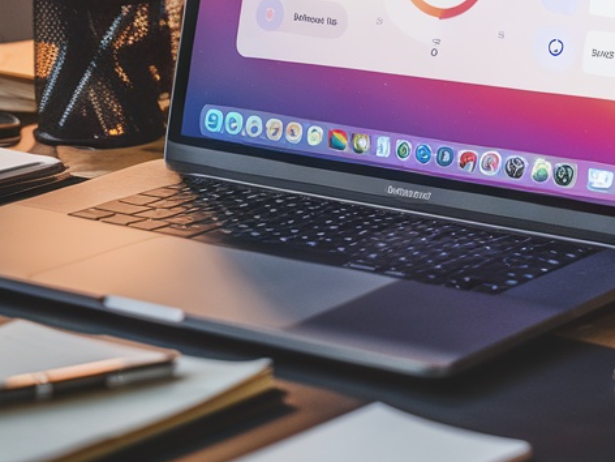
is the laptop at (x=408, y=54) closer than 70 centimeters to the camera
Answer:
no
is the laptop keyboard at (x=344, y=232) closer than 60 centimeters to the camera
Answer:
no
is the spot at (x=463, y=381) closer than 70 centimeters to the camera
Answer:
no
is the spot at (x=98, y=73) closer than 70 centimeters to the camera
Answer:
no
is the spot at (x=287, y=135) closer than 60 centimeters to the camera
Answer:
no
is the spot at (x=417, y=209) closer than 98 centimeters to the camera
Answer:
no
Measure how far the laptop at (x=408, y=54) and the laptop keyboard at (x=344, y=232) are from each other. No need to be exact.
Answer:
10 centimeters
From the spot at (x=98, y=73), how far is the spot at (x=417, y=209)? No need to be exact.
Answer:
23 centimeters
